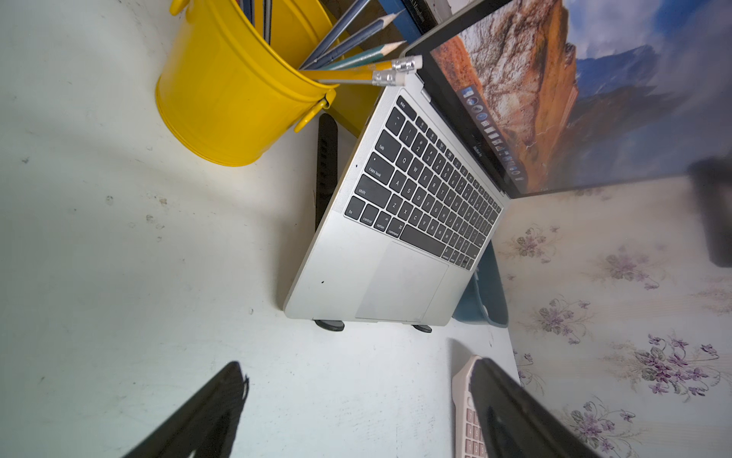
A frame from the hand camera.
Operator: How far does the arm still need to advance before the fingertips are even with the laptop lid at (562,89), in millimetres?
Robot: Roughly 204 mm.
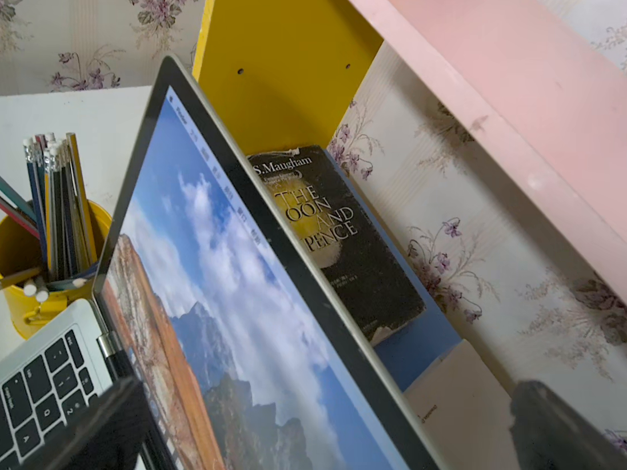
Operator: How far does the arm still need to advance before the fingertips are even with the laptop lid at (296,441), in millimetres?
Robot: Roughly 30 mm.
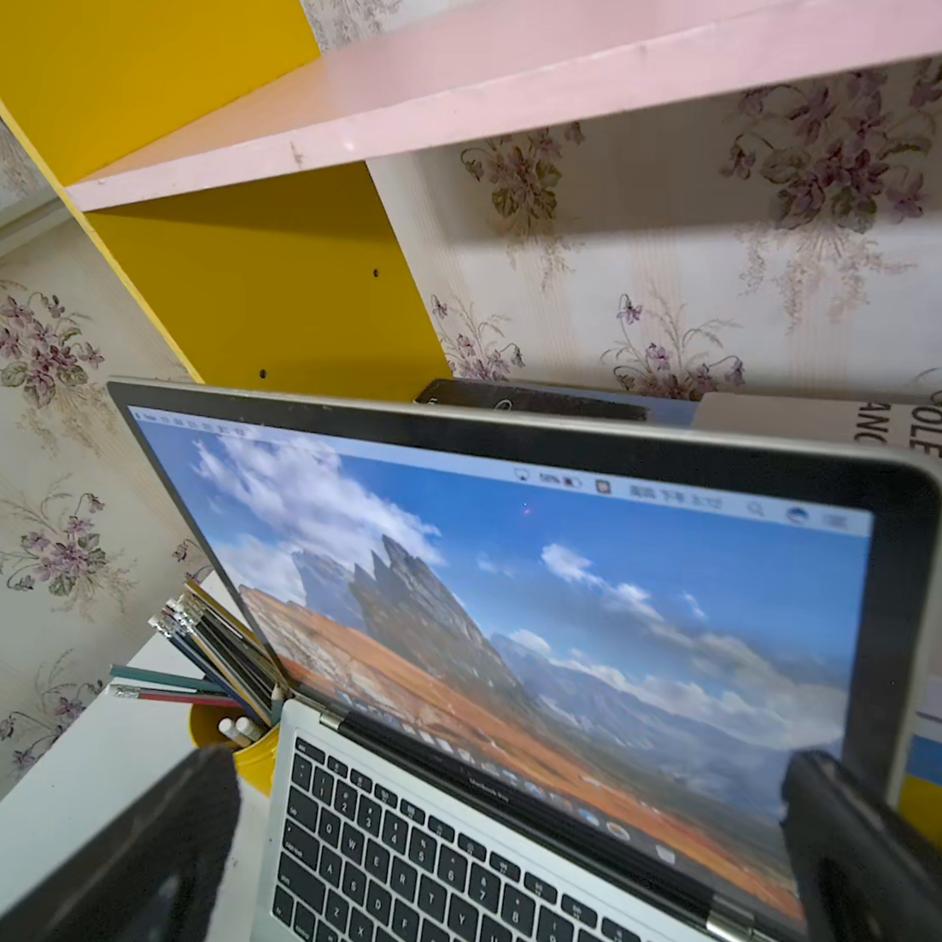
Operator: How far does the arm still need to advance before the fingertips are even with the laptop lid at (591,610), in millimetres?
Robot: Roughly 64 mm.
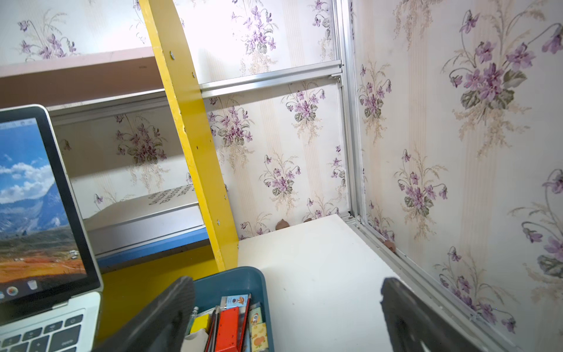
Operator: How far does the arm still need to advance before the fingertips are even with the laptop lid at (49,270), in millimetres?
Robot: Roughly 89 mm.
